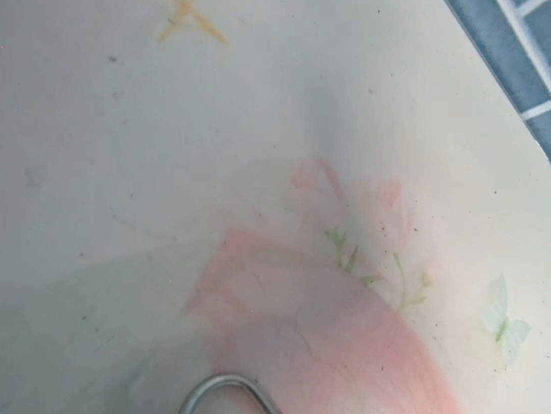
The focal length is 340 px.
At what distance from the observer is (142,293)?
10.3 cm

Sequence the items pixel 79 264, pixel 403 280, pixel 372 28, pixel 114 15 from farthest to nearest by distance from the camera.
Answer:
pixel 372 28 > pixel 403 280 > pixel 114 15 > pixel 79 264

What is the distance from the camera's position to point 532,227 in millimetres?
190

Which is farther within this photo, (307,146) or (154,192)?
(307,146)

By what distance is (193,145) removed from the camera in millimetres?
119

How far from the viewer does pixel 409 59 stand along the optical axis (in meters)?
0.172

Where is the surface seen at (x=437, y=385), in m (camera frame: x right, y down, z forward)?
(0.075, 0.077, 0.137)

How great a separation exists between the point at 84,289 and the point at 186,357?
0.033 meters

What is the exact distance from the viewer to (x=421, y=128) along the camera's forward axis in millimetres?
165

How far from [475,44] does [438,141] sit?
103mm

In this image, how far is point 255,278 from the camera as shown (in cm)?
11.6

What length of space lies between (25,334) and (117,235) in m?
0.031

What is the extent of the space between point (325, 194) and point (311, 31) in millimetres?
62

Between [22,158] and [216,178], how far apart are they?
0.049 m

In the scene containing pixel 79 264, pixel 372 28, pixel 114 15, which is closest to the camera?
pixel 79 264

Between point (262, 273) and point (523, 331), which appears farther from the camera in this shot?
point (523, 331)

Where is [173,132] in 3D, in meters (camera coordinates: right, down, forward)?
(-0.031, -0.020, 0.118)

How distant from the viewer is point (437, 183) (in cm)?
16.3

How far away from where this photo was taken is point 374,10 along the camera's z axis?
0.167m

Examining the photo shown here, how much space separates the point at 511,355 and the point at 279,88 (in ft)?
0.575

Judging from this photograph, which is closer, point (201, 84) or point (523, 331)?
point (201, 84)

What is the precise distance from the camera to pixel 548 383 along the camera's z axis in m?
0.171

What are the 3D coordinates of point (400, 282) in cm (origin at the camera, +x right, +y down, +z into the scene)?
(5.6, 3.2, 14.1)
